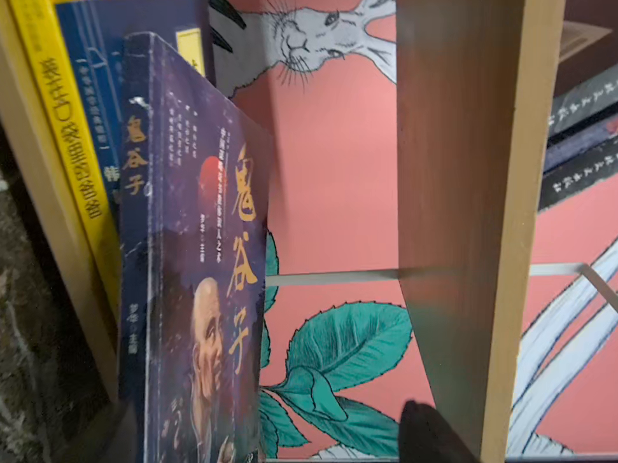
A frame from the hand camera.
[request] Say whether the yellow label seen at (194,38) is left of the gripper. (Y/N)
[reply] Y
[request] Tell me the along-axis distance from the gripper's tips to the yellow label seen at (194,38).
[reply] 185 millimetres
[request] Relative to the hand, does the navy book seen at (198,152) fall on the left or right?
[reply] left
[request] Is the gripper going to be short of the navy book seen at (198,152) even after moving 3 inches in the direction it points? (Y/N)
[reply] Y
